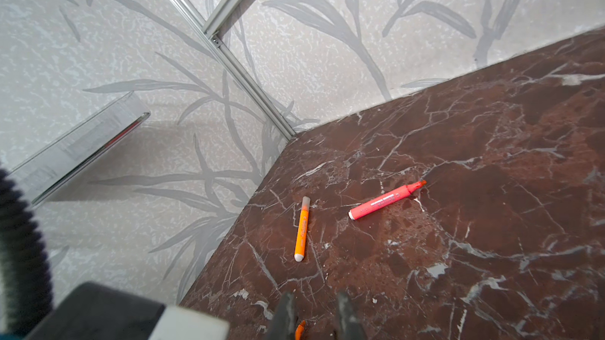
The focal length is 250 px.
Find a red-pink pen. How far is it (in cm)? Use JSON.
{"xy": [400, 192], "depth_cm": 36.9}
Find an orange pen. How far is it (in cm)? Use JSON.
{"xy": [307, 200], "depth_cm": 51.9}
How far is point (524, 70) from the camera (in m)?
0.391
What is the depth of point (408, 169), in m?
0.407
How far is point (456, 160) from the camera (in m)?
0.357
